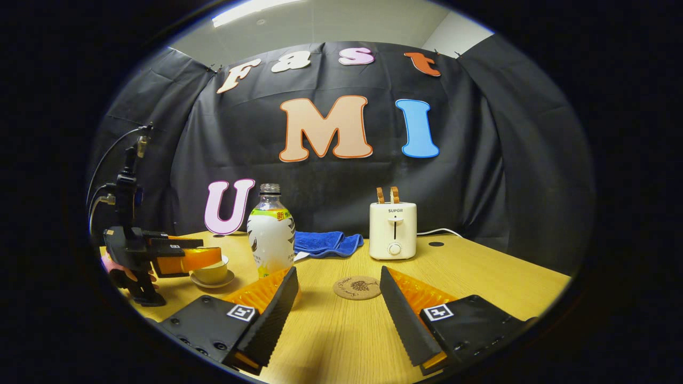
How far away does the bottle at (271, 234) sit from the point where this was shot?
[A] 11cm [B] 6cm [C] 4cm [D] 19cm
D
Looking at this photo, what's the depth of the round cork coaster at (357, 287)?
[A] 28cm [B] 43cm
A
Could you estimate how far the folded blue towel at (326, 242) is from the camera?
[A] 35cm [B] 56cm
B
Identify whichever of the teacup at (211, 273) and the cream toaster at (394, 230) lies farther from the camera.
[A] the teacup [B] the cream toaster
B
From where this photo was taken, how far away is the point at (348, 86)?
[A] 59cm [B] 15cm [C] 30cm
A
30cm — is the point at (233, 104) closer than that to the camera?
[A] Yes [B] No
B
